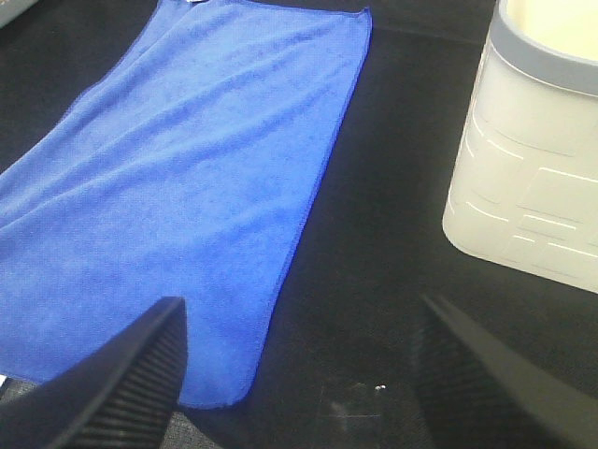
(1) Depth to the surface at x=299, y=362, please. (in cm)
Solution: The depth is 35.3 cm.
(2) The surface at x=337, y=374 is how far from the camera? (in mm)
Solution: 347 mm from the camera.
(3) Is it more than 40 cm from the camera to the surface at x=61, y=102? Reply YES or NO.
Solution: YES
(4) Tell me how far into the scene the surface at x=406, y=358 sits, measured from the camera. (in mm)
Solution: Close to 356 mm.
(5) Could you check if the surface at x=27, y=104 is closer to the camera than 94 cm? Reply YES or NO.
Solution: YES
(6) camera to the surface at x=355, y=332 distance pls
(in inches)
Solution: Estimated at 14.5 in.
